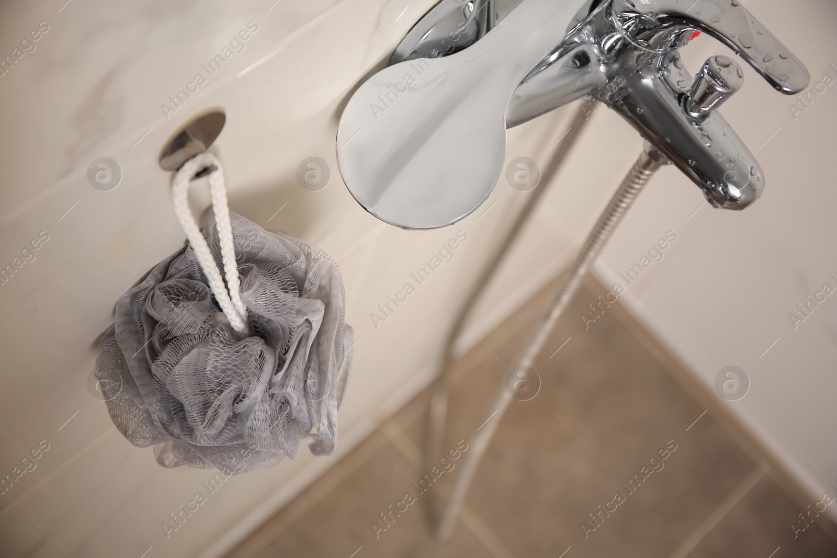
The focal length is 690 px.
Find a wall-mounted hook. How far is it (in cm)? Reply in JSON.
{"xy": [192, 140], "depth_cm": 28.0}
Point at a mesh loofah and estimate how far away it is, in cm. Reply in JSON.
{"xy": [225, 365], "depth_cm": 31.1}
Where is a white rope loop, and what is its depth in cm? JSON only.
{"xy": [224, 238], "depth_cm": 29.4}
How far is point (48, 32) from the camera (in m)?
0.241
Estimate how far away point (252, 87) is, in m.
0.287
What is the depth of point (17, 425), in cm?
31.9
